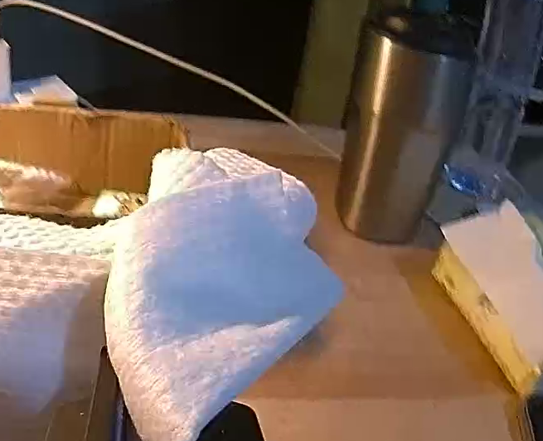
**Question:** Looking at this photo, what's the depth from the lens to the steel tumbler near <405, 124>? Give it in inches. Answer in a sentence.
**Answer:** The camera is 13.3 inches from the steel tumbler near <405, 124>.

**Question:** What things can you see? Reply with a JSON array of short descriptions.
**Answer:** ["white textured paper towel or cloth", "metallic tumbler", "open cardboard box", "pale cable", "clear plastic bottle-like object", "yellow block-like object with a white top"]

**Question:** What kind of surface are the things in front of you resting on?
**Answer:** A light brown, wood-like tabletop

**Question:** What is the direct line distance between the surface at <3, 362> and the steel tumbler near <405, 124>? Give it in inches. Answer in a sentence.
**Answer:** My estimate is 11.8 inches.

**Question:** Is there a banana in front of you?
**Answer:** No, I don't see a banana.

